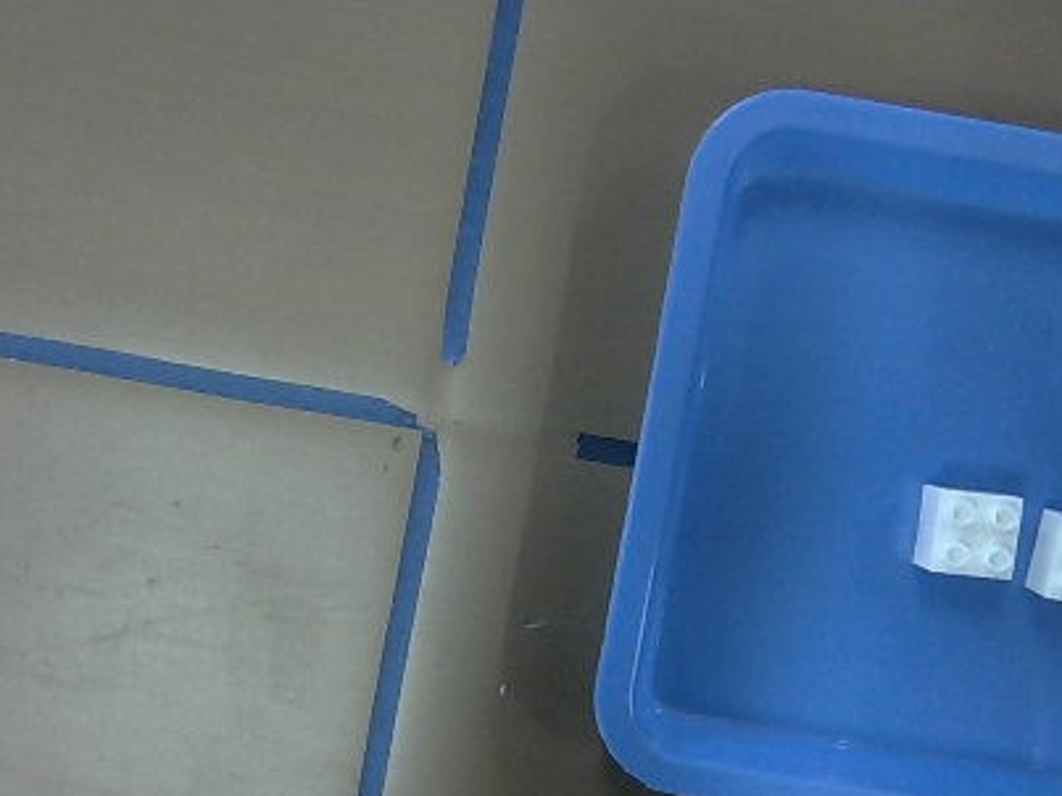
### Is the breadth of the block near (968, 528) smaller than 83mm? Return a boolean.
True

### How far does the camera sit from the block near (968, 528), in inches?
About 18.3in

